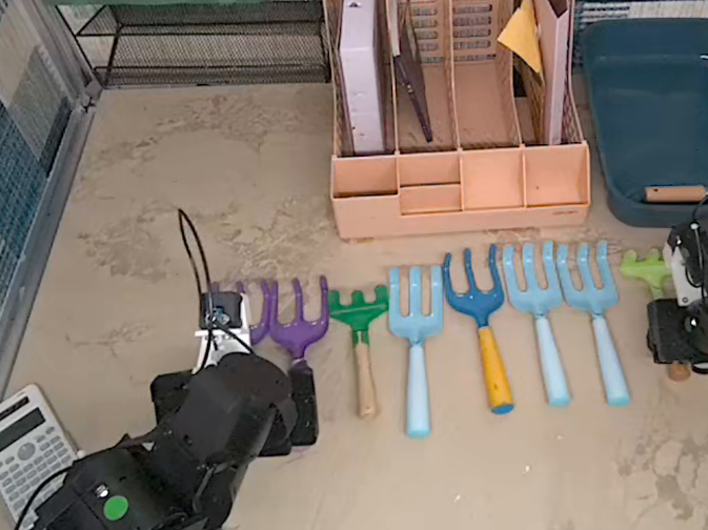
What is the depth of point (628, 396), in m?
0.896
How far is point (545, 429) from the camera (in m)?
0.890
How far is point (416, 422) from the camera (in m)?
0.876
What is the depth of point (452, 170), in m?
1.023
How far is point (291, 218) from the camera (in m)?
1.074
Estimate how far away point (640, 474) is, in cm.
86.0
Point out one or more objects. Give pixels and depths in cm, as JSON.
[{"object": "black mesh shelf rack", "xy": [257, 3], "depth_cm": 96.8}, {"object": "white grey book", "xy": [361, 38], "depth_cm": 98.4}, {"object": "pink plastic desk organizer", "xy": [437, 51], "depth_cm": 122.3}]
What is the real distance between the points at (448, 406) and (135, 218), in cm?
49.8
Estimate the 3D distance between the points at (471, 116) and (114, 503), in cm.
79.6
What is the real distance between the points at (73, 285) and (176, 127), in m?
0.275
